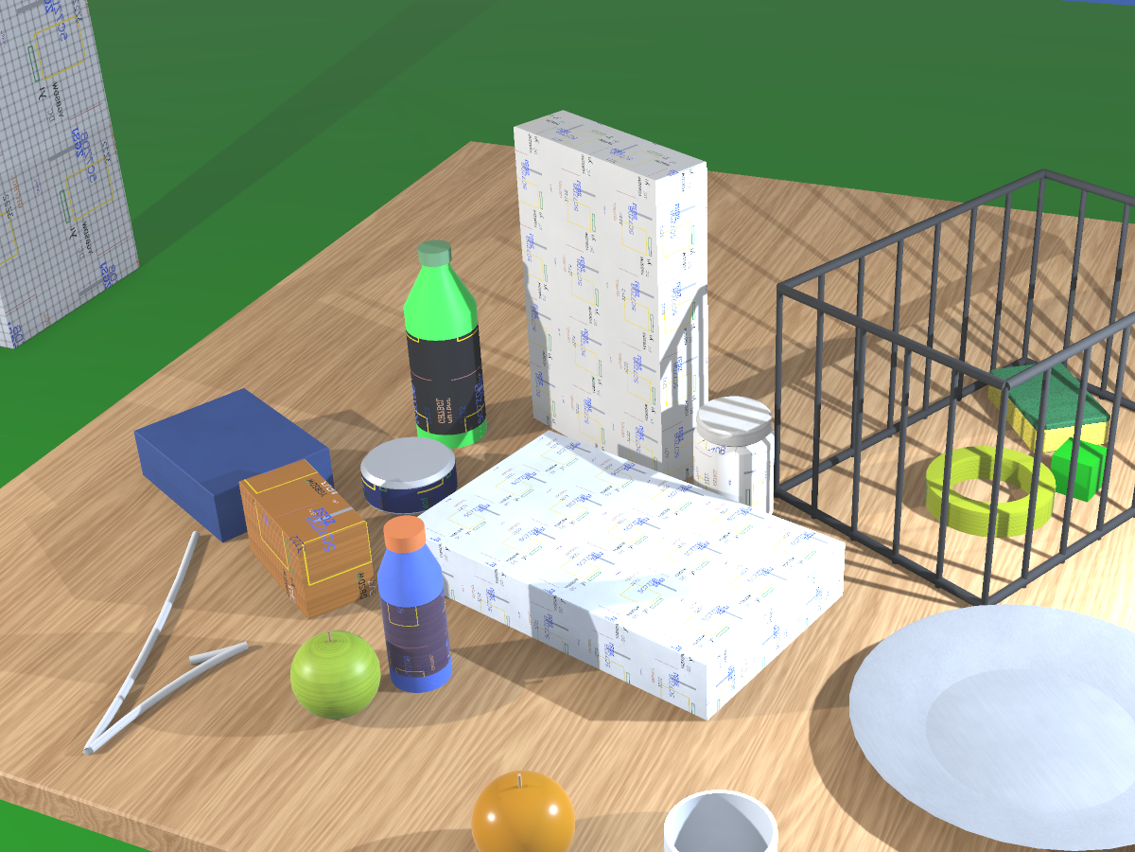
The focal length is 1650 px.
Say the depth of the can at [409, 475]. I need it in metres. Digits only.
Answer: 1.46
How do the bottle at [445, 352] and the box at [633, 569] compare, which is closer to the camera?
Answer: box
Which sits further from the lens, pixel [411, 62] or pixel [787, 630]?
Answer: pixel [411, 62]
